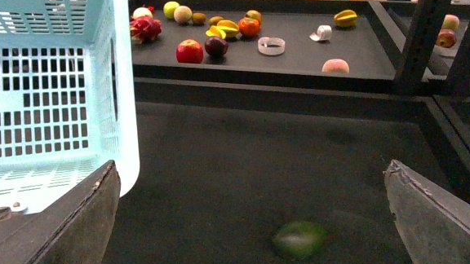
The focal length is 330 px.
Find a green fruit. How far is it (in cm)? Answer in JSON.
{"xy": [301, 239], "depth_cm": 51.2}
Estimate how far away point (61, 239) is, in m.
0.068
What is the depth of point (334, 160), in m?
0.713
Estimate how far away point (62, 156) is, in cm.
51.6
